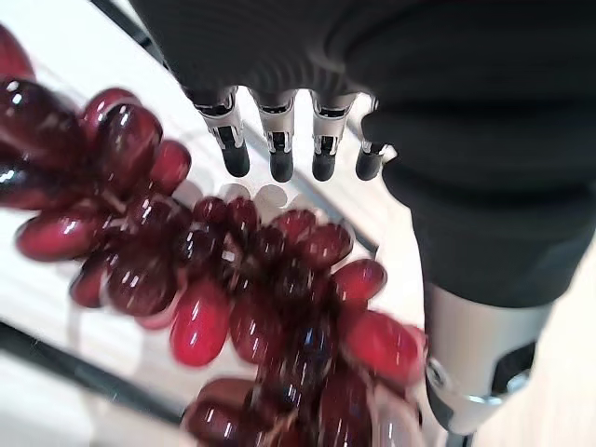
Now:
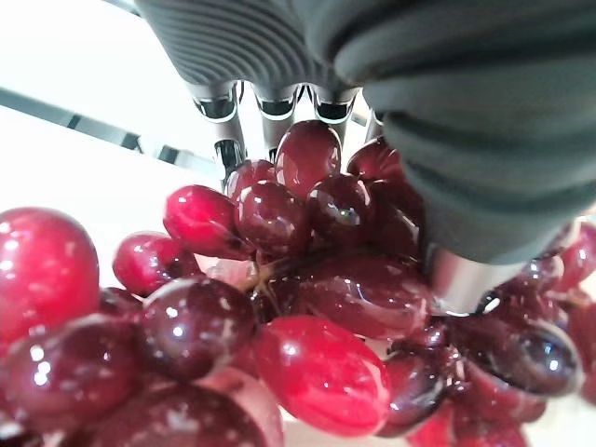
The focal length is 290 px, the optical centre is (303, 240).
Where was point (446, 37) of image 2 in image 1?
on the gripper
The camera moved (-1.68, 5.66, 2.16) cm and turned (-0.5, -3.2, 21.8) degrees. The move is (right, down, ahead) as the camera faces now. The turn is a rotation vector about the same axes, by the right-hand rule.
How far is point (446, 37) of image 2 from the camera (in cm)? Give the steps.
In image 1: it moves with the camera, so can't triangulate
Depth by eye ≈ 4.0 cm
